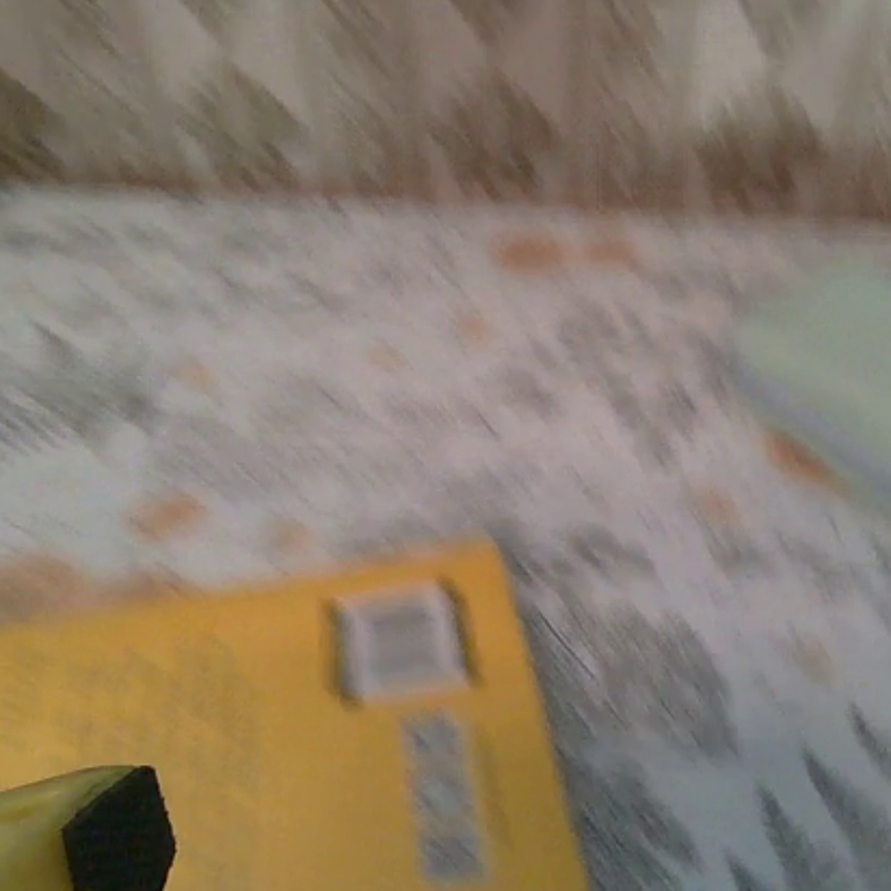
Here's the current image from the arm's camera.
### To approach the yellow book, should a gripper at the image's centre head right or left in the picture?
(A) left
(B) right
A

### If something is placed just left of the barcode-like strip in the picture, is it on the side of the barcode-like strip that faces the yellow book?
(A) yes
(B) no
A

